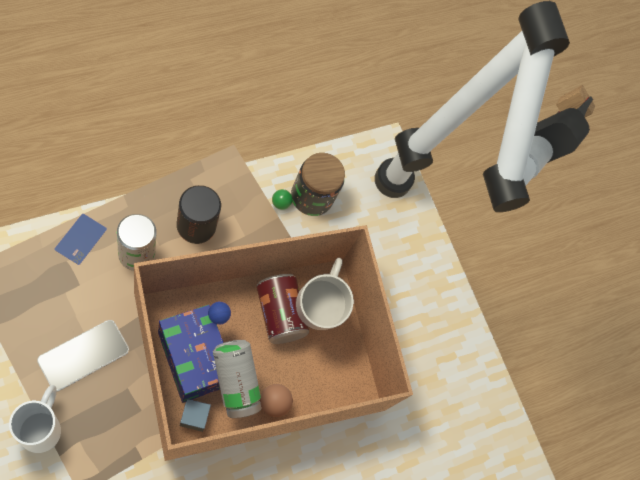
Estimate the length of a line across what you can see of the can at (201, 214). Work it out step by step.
True size ≈ 6.9 cm
Opposite edges: (178, 211), (218, 217)
Size in the image = √((218 − 178)² + (217 − 211)²) = 40 px
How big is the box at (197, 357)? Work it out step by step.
True size ≈ 14.1 cm
Opposite edges: (182, 313), (209, 392)
Size in the image = √((209 − 182)² + (392 − 313)²) = 83 px
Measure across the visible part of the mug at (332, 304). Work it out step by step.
True size ≈ 9.0 cm
Opposite edges: (312, 279), (344, 319)
Size in the image = √((344 − 312)² + (319 − 279)²) = 51 px
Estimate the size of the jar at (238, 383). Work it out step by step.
True size ≈ 12.3 cm
Opposite edges: (230, 341), (245, 416)
Size in the image = √((245 − 230)² + (416 − 341)²) = 76 px
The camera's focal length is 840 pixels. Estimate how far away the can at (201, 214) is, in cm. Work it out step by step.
Depth = focal length × true size / size in the image = 840 × 6.9 / 40 = 144.9 cm
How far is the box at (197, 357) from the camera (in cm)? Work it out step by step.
Depth = focal length × true size / size in the image = 840 × 14.1 / 83 = 142.7 cm
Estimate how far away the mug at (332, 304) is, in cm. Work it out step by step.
Depth = focal length × true size / size in the image = 840 × 9.0 / 51 = 148.2 cm
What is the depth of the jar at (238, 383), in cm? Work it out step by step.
Depth = focal length × true size / size in the image = 840 × 12.3 / 76 = 135.9 cm
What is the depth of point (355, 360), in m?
1.547
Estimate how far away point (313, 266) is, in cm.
159.4
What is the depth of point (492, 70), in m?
1.312
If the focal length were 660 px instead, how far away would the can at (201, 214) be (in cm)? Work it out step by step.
Depth = focal length × true size / size in the image = 660 × 6.9 / 40 = 113.8 cm
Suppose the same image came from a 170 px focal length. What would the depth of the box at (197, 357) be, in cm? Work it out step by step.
Depth = focal length × true size / size in the image = 170 × 14.1 / 83 = 28.9 cm
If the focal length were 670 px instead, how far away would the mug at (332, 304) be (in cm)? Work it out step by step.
Depth = focal length × true size / size in the image = 670 × 9.0 / 51 = 118.2 cm
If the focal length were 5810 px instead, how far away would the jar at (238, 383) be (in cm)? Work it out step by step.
Depth = focal length × true size / size in the image = 5810 × 12.3 / 76 = 940.3 cm
